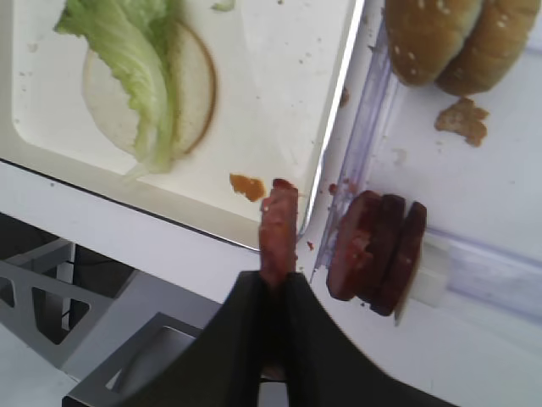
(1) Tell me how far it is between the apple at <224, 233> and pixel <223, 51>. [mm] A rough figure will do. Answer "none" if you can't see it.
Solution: none
